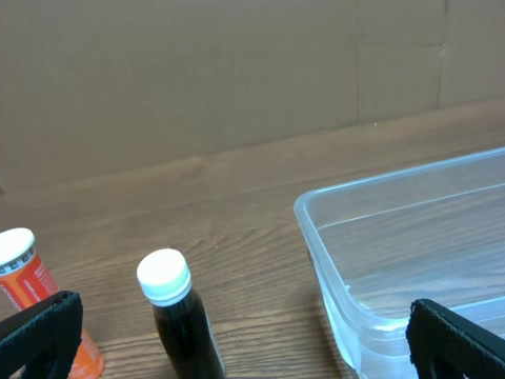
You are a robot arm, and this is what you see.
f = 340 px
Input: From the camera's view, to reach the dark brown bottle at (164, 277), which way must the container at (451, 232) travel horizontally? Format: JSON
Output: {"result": "left"}
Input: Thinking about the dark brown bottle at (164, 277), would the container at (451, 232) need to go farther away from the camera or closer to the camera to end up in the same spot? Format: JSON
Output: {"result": "closer"}
